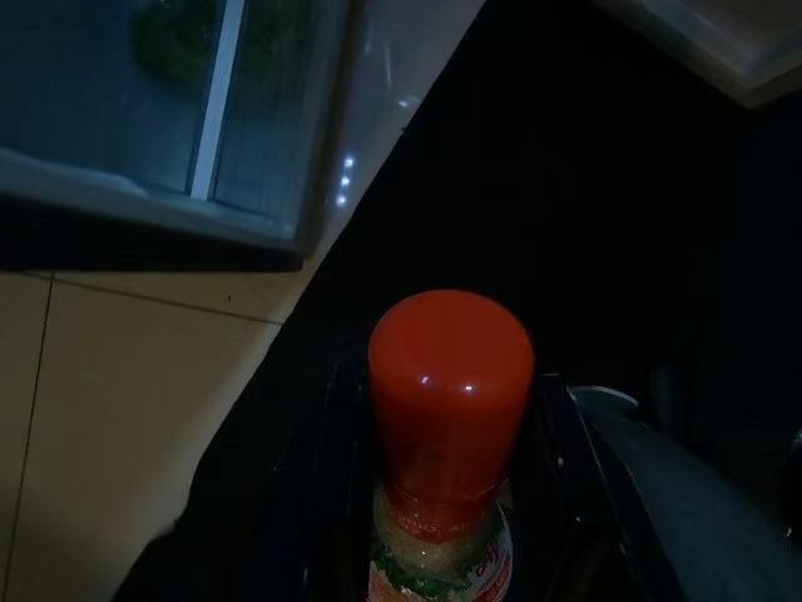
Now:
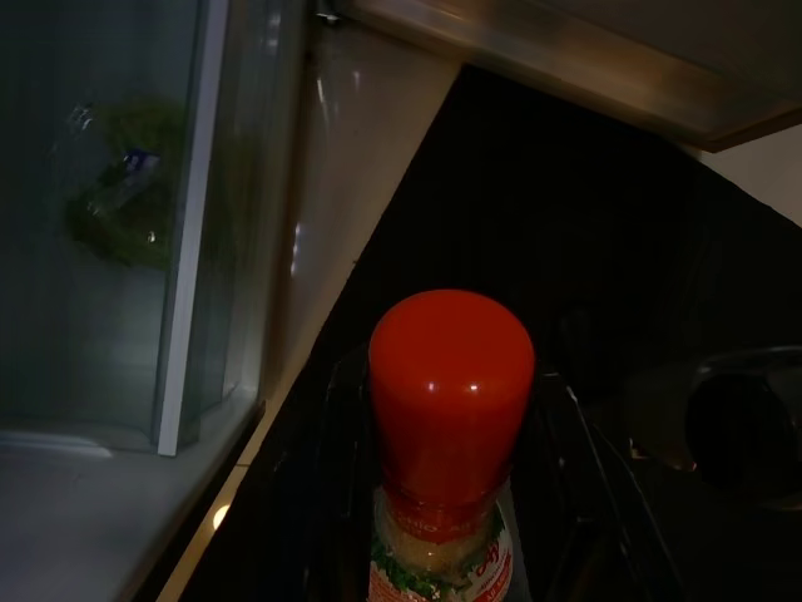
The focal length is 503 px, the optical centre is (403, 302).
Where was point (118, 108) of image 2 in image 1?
out of view
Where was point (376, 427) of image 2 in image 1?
on the gripper
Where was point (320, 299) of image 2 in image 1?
[365, 163]
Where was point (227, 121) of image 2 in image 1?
out of view
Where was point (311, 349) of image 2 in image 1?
[352, 212]
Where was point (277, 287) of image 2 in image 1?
[324, 147]
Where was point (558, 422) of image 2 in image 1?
on the gripper
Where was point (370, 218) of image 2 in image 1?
[421, 88]
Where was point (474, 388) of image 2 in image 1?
moved
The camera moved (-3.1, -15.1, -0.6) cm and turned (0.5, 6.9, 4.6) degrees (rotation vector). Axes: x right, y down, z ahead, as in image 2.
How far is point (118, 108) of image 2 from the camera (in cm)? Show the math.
Match in image 1: out of view, so can't triangulate
Depth ≈ 42.6 cm
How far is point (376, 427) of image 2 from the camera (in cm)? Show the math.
Match in image 1: it moves with the camera, so can't triangulate
Depth ≈ 7.9 cm
